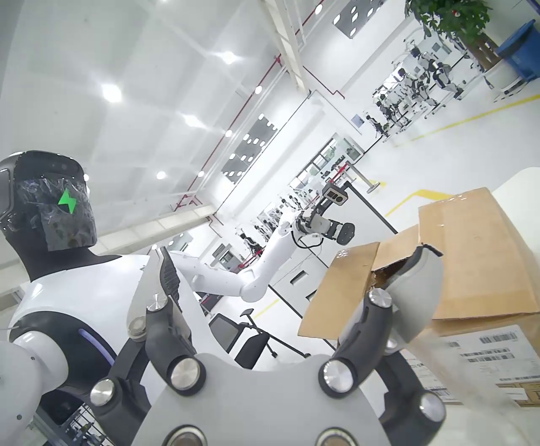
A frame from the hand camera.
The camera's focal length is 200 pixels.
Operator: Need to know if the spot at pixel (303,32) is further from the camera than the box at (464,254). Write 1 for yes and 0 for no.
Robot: 1
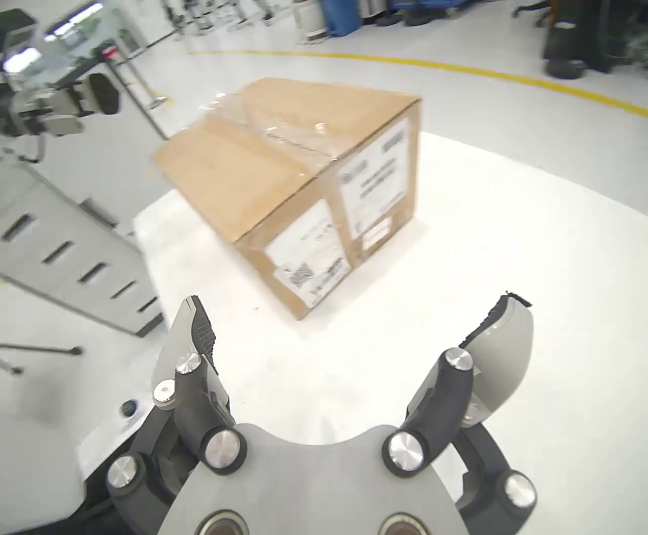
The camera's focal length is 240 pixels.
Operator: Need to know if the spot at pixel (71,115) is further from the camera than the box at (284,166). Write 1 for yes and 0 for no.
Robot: 1
